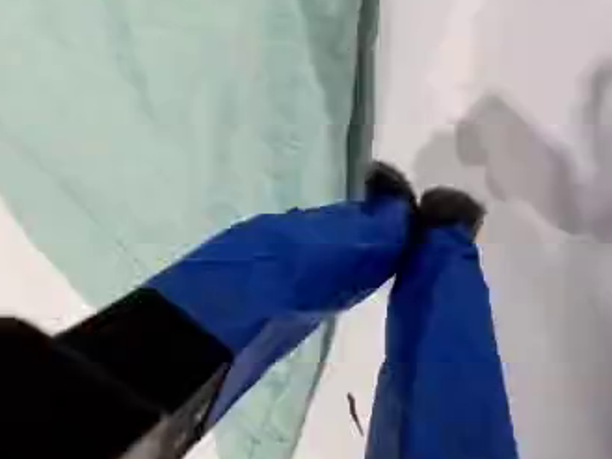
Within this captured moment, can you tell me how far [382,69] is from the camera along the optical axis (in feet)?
0.614

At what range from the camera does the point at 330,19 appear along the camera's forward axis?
7.62 inches

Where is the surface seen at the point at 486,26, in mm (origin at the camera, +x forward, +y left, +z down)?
(165, -32, -36)

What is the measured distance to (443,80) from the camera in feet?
0.576

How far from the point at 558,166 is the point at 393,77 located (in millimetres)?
42

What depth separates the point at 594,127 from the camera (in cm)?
15.3

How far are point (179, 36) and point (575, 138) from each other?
11.5cm

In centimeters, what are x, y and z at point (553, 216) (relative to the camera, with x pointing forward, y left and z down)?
(16.4, -4.5, -0.3)

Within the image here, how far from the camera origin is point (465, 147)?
175 millimetres

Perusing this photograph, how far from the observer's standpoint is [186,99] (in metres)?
0.239

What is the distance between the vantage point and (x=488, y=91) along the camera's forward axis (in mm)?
168

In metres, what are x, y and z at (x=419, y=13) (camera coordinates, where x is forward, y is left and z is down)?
(0.176, -0.022, -0.041)

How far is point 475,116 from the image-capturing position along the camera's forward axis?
0.172 m

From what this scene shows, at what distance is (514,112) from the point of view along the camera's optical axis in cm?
16.4

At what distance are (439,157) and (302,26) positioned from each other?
0.144 feet
